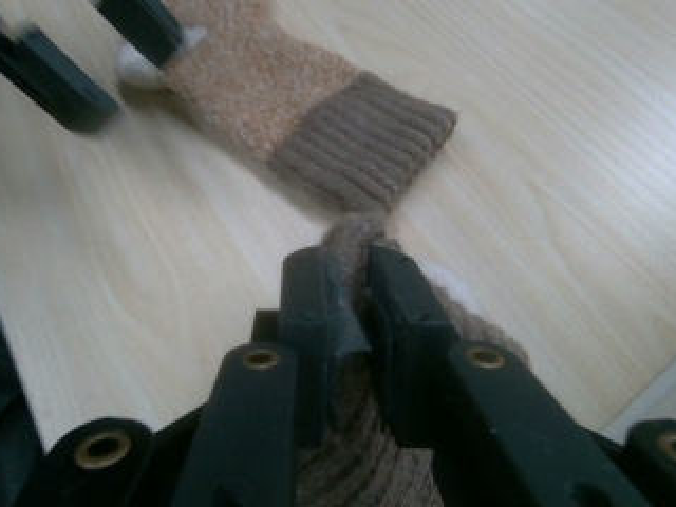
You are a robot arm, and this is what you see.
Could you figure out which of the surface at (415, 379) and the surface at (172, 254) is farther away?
surface at (172, 254)
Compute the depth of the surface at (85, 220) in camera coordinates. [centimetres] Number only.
22.2
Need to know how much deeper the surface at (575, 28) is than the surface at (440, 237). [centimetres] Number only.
8.1
